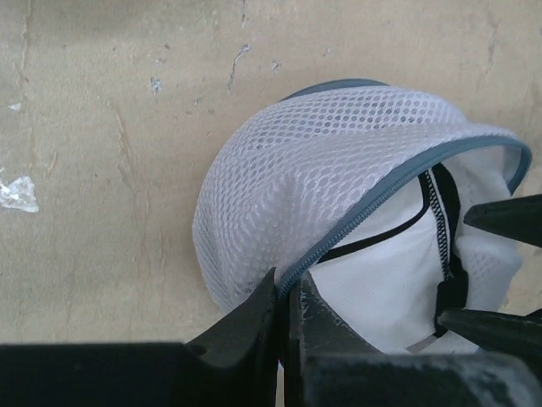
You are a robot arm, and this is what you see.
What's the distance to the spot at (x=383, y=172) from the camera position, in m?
about 0.121 m
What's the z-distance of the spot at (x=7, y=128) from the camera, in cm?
about 19.3 cm
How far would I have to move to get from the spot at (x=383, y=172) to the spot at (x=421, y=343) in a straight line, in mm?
about 128 mm
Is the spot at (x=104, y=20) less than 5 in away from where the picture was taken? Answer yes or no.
no
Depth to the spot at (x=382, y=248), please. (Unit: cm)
about 19.8 cm
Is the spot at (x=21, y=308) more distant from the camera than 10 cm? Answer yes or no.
yes
